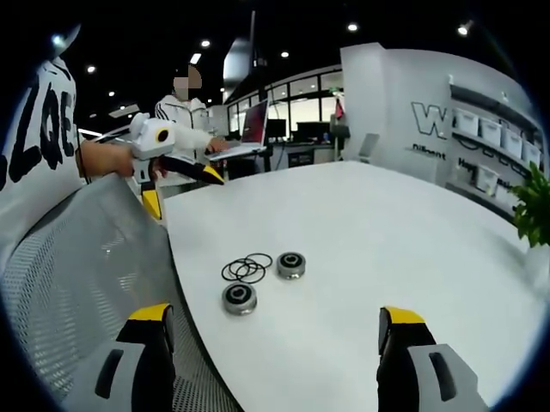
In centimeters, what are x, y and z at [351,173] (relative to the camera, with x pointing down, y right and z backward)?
(-20.6, 34.9, -79.2)

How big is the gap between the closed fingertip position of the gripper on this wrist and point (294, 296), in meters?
0.102

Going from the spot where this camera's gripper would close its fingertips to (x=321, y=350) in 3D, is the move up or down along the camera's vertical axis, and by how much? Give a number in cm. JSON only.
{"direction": "down", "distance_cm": 7.6}

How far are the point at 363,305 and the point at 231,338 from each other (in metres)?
0.165

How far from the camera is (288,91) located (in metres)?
3.239

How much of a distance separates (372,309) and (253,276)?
171 mm

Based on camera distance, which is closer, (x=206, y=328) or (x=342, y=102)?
(x=206, y=328)

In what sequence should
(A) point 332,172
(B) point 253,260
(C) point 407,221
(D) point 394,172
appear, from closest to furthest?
(B) point 253,260
(C) point 407,221
(A) point 332,172
(D) point 394,172

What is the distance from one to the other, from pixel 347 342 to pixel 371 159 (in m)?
2.275

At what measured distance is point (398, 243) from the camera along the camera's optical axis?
0.303m

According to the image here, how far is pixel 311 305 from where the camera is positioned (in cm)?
20.3

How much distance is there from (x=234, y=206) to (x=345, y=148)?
7.300ft

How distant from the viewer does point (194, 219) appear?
41.5 cm

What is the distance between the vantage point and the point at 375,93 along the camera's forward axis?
63.45 inches

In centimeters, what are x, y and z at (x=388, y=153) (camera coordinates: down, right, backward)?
(-76.1, 130.9, -176.3)

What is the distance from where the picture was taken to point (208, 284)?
0.234 m

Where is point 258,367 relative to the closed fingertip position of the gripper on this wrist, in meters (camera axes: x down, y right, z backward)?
(0.086, -0.023, -0.007)

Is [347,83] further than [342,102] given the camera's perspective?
No

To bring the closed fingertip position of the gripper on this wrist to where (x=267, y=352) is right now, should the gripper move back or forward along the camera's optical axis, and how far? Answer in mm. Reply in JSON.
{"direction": "forward", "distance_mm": 24}

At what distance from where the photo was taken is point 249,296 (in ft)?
0.646

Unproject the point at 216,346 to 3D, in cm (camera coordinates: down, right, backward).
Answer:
(13.9, -6.6, -15.1)

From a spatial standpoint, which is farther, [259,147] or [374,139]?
[374,139]

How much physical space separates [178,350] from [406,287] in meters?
0.312

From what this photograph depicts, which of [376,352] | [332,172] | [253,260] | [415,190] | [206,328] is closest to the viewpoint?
[376,352]

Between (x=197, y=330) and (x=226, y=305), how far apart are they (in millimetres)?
52

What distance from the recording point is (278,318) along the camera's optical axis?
0.189m

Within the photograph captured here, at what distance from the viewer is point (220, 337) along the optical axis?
16.2 centimetres
